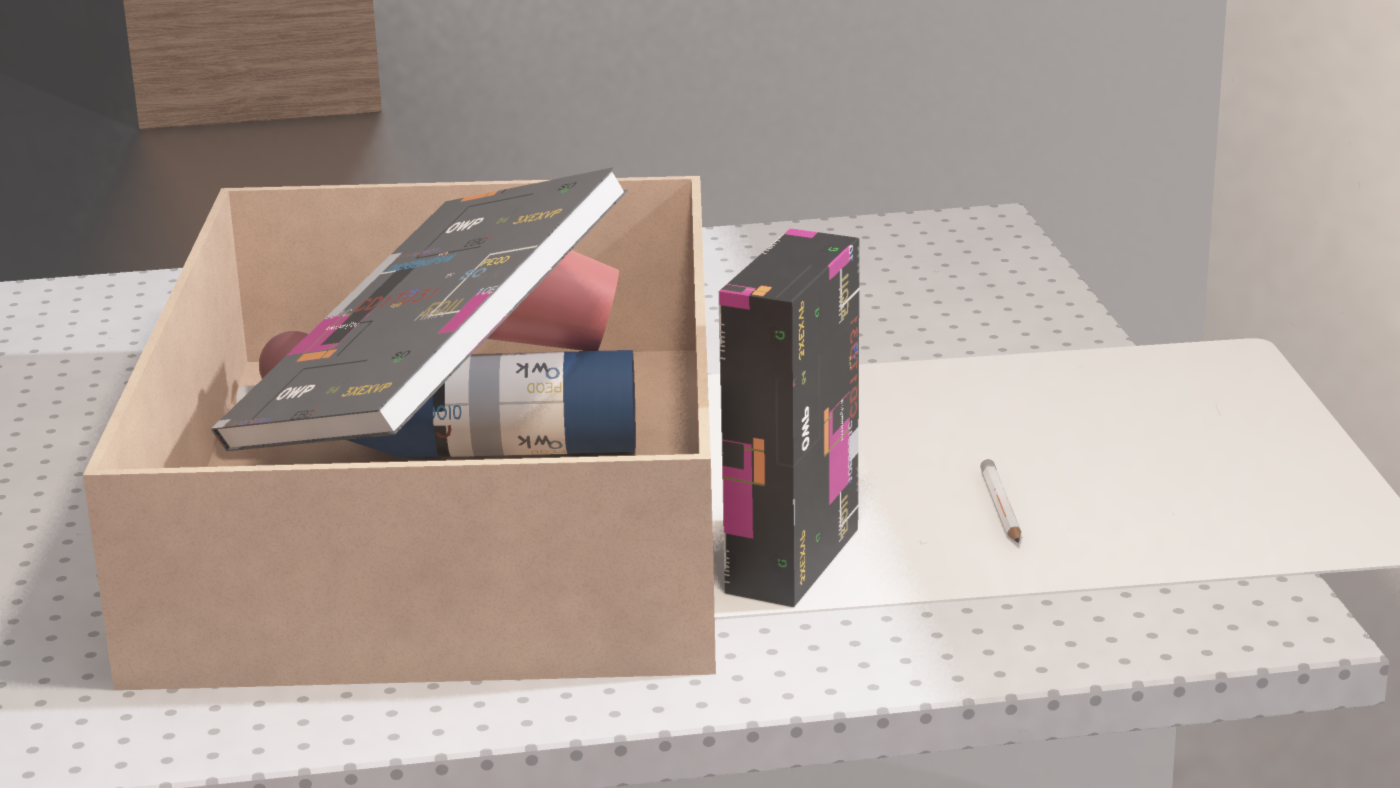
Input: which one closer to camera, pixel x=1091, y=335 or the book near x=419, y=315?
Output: The closer one is the book near x=419, y=315.
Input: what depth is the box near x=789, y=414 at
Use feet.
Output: The box near x=789, y=414 sits about 4.0 ft away.
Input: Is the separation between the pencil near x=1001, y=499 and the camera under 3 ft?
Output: No
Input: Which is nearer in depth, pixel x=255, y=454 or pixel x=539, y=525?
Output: Pixel x=539, y=525 is nearer the lens.
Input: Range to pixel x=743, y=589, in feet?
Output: It's about 4.2 ft away.
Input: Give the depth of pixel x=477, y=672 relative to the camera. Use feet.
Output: It's roughly 4.0 ft from the lens.
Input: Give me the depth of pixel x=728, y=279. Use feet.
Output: I'd say 5.5 ft.
